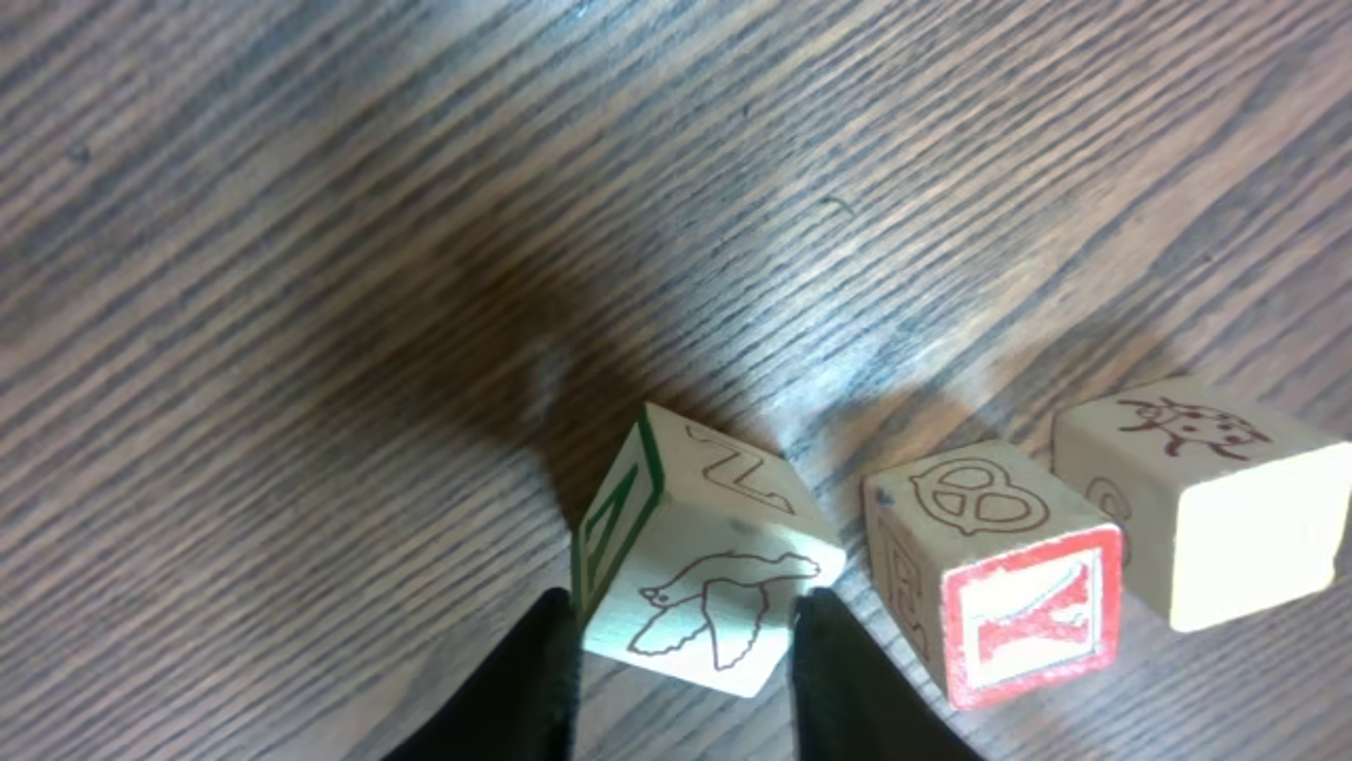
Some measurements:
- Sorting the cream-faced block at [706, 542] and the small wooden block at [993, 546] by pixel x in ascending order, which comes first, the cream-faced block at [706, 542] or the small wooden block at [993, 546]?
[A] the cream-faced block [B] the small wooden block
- [A] the cream-faced block
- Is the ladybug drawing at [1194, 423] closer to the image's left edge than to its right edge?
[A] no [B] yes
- [A] no
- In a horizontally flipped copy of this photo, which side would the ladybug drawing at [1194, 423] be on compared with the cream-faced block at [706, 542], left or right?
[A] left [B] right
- [A] left
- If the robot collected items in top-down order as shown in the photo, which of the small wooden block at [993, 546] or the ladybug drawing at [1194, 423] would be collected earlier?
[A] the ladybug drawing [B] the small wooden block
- [A] the ladybug drawing
